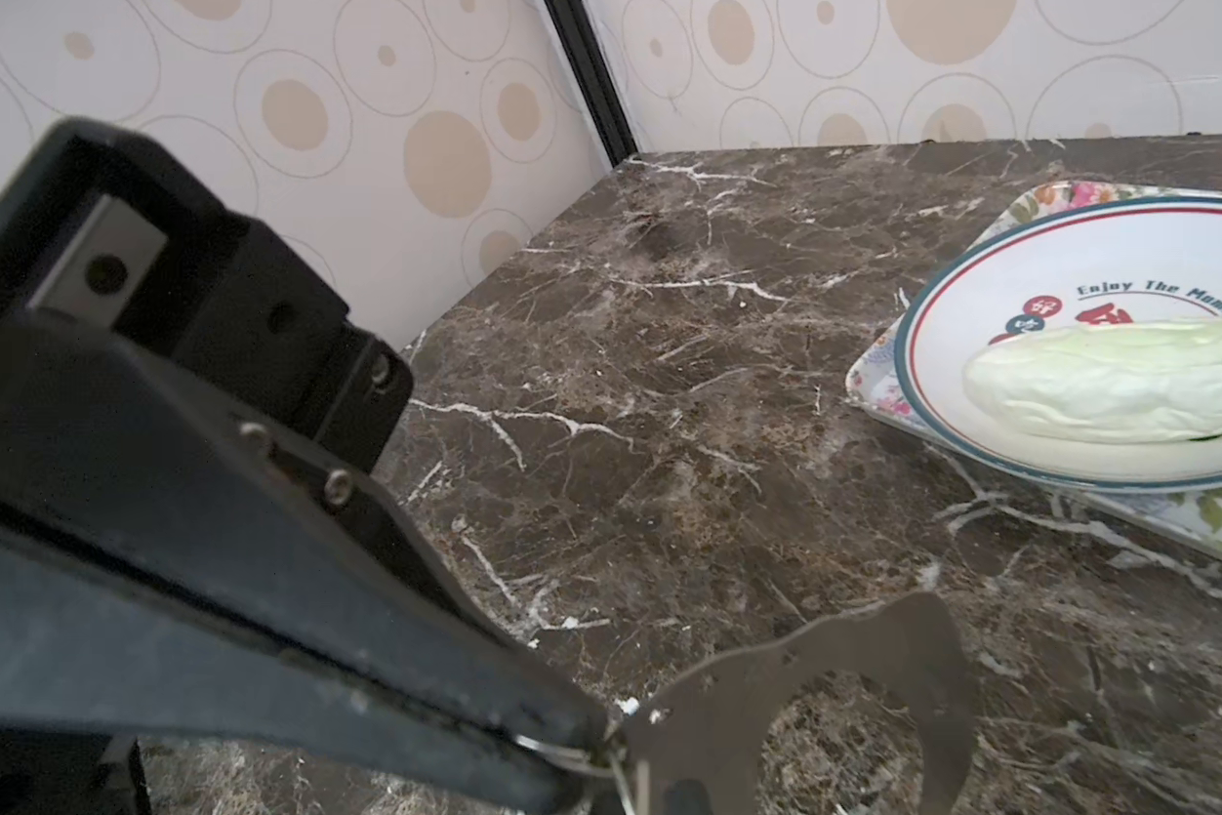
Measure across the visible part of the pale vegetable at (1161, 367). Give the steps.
True size ≈ 4.5 cm
Opposite edges: (1159, 322), (1166, 441)
Size in the image = sqrt((1166 - 1159)^2 + (441 - 322)^2) = 119 px
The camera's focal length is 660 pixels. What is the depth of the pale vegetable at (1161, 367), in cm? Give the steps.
Distance from the camera = focal length * true size / size in the image = 660 * 4.5 / 119 = 25.0 cm
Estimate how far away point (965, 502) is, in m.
0.311
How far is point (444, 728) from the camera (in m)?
0.079
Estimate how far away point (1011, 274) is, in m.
0.377
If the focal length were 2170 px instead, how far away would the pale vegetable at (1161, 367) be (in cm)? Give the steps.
Distance from the camera = focal length * true size / size in the image = 2170 * 4.5 / 119 = 82.1 cm
